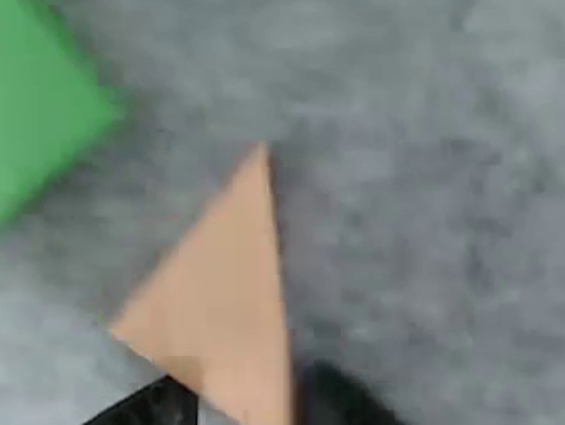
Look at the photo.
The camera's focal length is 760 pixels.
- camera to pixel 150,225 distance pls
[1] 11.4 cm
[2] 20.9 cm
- 1
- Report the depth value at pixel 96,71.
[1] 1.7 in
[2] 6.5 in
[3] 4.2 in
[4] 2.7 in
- 3
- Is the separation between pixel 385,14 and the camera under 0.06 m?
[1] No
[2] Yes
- 1
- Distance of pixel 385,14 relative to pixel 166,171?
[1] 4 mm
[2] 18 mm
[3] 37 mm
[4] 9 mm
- 3
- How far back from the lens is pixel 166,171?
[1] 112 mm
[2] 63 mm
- 1
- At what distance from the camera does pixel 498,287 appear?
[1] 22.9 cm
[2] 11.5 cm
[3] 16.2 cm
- 2
